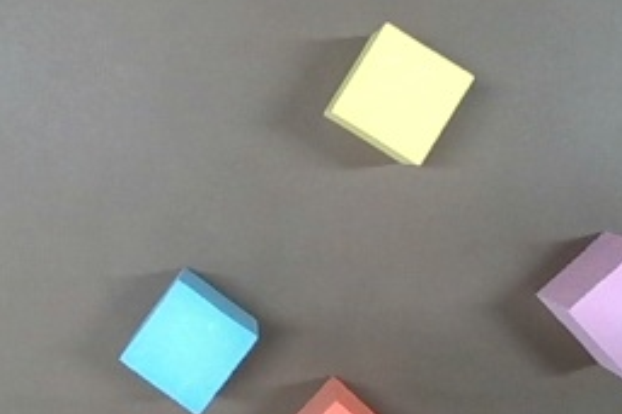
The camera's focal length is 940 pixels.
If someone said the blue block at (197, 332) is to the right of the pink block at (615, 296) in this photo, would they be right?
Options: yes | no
no
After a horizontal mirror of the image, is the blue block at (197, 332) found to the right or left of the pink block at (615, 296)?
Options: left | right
right
